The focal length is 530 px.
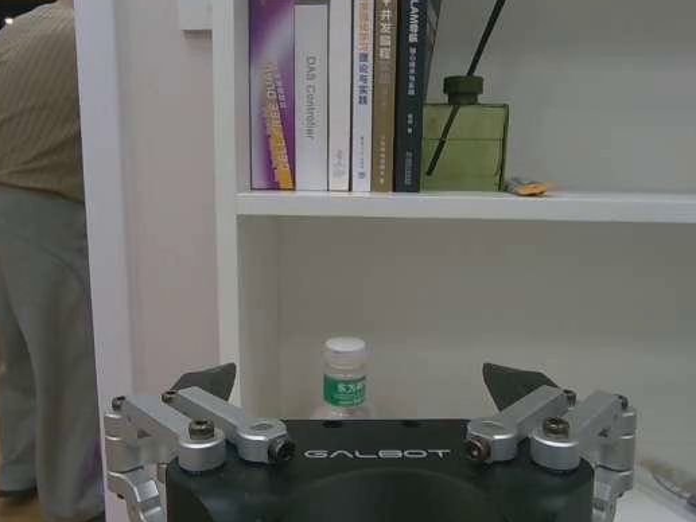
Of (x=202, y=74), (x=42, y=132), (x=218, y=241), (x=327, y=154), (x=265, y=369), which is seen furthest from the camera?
(x=42, y=132)

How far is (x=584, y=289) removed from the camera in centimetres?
69.9

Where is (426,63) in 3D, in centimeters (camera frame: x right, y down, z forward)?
(7.1, -18.0, 48.1)

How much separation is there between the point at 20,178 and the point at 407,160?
3.889ft

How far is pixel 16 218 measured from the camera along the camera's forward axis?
1.288 meters

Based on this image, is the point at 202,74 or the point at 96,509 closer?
the point at 202,74

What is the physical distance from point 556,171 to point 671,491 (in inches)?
15.40

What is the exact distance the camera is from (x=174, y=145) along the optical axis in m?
0.682

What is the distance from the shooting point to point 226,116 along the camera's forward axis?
1.427 feet

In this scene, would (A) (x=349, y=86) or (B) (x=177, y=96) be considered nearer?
(A) (x=349, y=86)

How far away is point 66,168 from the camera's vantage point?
1309mm

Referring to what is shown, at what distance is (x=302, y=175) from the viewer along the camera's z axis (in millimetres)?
499

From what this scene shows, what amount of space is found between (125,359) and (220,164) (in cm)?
41.3

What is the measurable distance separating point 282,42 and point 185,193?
0.287 m

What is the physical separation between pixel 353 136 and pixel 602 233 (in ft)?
1.262

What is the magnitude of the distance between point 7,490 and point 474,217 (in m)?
1.886

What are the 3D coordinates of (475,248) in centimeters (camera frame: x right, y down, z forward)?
(16.5, -1.7, 69.1)

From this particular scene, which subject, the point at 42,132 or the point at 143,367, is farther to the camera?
the point at 42,132

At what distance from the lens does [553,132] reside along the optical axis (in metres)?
0.663

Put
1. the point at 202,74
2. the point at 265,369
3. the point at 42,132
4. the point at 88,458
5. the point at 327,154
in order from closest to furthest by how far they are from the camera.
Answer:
1. the point at 327,154
2. the point at 265,369
3. the point at 202,74
4. the point at 42,132
5. the point at 88,458

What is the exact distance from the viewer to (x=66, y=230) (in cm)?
133.5

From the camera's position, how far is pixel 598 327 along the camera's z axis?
708 millimetres

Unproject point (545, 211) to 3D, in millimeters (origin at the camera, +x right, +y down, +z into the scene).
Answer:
(165, -41, 444)
